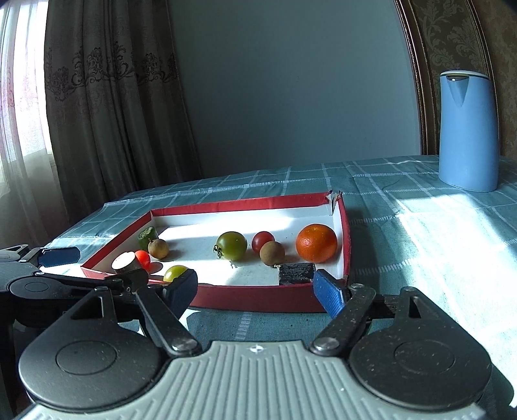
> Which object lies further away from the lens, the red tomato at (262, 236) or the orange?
The red tomato sits farther back.
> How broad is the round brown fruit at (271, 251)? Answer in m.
The round brown fruit at (271, 251): about 0.026 meters.
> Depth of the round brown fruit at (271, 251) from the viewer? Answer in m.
It's 0.248 meters away.
